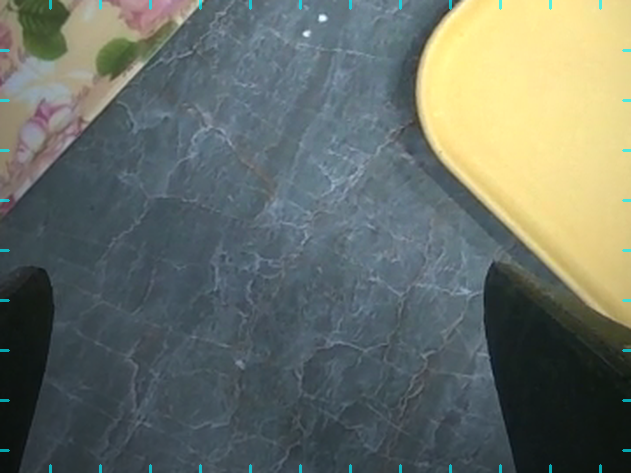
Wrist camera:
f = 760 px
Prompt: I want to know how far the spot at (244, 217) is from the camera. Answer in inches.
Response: 10.2 in

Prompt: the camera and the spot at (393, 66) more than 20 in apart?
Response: no

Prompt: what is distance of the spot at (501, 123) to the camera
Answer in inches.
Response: 9.9 in

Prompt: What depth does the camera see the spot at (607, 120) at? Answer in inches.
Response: 9.9 in

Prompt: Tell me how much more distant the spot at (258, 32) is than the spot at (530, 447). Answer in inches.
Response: 4.9 in

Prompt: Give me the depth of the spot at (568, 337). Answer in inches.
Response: 4.3 in

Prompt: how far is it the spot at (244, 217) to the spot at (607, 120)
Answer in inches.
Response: 4.9 in

